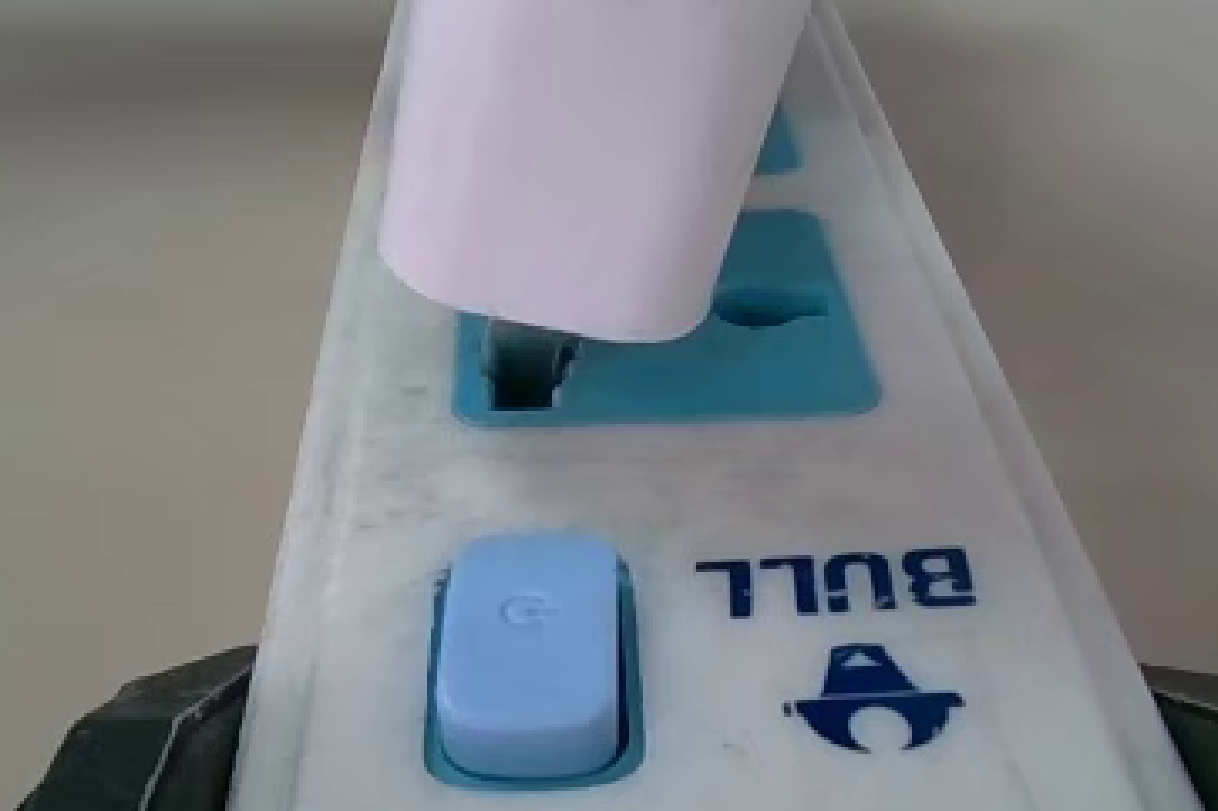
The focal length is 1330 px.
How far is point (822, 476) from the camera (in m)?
0.092
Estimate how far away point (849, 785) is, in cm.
7.4
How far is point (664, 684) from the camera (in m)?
0.080
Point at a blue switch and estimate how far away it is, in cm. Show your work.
Pixel: (533, 661)
Endpoints: (439, 657), (620, 657)
Apparent size = 620 - 439 = 181 px
Physical size ≈ 1.0 cm
Depth = focal length × physical size / apparent size = 1330 × 1.0 / 181 = 7.3 cm
